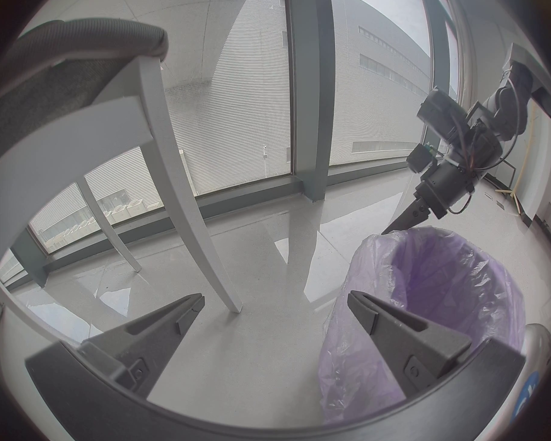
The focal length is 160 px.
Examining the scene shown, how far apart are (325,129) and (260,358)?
2.086 feet

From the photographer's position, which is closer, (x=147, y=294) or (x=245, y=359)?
(x=245, y=359)

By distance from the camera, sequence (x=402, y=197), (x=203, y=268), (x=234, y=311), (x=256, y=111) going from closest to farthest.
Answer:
(x=203, y=268) < (x=234, y=311) < (x=256, y=111) < (x=402, y=197)

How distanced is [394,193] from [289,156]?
1.851 ft

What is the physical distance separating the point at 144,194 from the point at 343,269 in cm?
71.2

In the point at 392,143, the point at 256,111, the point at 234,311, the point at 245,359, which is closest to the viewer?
the point at 245,359

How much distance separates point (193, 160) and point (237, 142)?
0.570ft

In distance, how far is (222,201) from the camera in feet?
1.810

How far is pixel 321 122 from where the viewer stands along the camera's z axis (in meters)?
0.441

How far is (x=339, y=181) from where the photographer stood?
736mm

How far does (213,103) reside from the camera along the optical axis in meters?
0.417

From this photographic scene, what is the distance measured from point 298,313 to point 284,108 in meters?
0.659

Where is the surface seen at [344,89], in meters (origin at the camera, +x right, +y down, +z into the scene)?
(0.323, -0.597, 0.551)

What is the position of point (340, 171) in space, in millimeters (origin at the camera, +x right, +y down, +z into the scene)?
(324, -242, 730)

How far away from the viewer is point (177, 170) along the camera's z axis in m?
0.127

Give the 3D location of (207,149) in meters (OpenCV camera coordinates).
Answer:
(-0.242, -0.254, 0.501)

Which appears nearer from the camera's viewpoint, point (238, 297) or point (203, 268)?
point (203, 268)

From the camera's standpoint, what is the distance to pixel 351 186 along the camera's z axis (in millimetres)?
721

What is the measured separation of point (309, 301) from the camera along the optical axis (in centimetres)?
33.2

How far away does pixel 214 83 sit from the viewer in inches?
14.99

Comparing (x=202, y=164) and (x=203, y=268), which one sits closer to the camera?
(x=203, y=268)

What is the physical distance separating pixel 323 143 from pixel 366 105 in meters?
0.482

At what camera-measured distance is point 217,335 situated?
0.894ft
